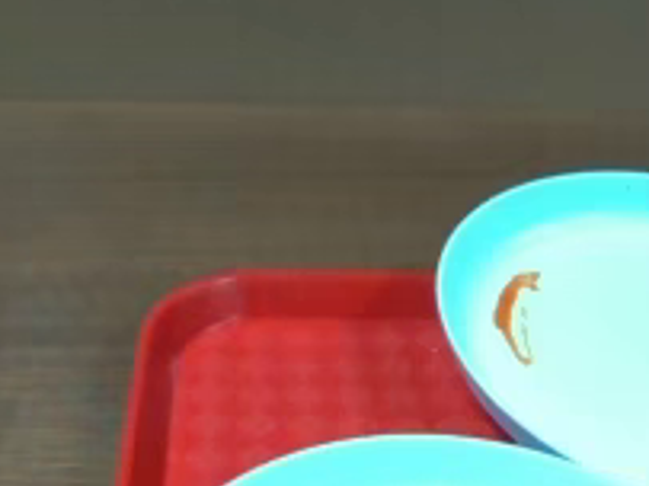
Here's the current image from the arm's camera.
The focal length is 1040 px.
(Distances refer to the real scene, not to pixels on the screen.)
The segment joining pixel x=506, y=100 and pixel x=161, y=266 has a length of 10.3 in.
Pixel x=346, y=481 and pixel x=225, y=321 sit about 4.3 in from each other.
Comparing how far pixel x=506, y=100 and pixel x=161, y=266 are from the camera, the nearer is pixel x=161, y=266.
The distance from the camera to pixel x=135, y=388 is 14.0 in.
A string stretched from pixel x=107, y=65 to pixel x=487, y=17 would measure 8.6 in.
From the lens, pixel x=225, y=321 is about 16.3 in away.
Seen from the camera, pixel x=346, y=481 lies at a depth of 12.8 in.
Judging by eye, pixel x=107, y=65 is 23.4 in from the camera.
